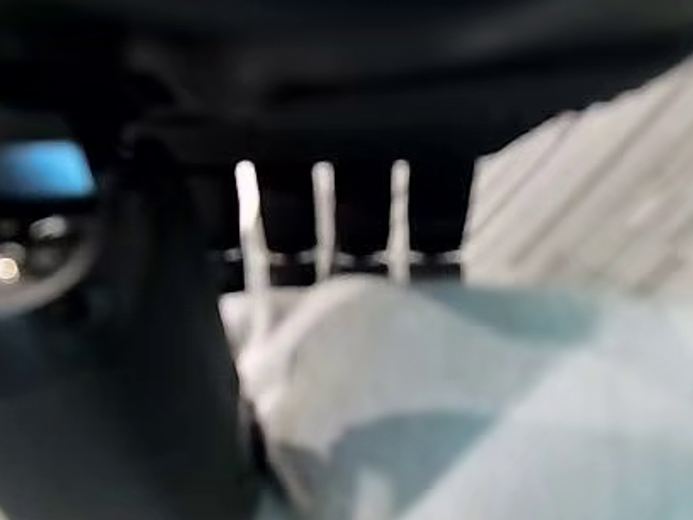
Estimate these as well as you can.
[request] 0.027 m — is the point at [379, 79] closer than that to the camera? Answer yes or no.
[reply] No
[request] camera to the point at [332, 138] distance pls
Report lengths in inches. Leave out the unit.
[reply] 3.2
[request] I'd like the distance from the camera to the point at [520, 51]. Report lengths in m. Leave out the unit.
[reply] 0.064
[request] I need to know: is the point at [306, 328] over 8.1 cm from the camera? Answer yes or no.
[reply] Yes
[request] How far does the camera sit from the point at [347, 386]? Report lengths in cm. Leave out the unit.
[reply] 12.0
